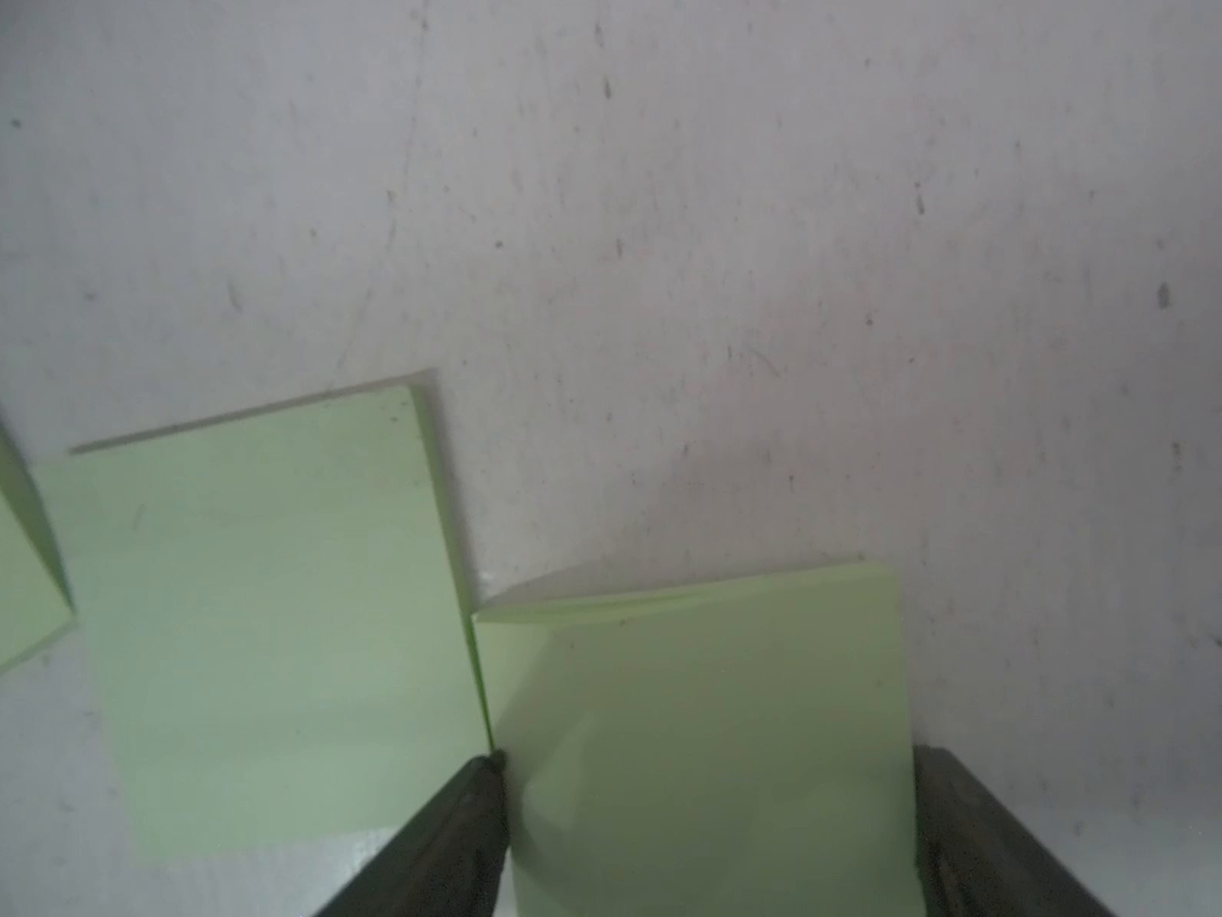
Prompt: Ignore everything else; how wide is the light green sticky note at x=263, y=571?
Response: Around 7.5 centimeters across.

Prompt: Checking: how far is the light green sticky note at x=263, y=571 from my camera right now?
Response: It's about 9.6 centimeters away.

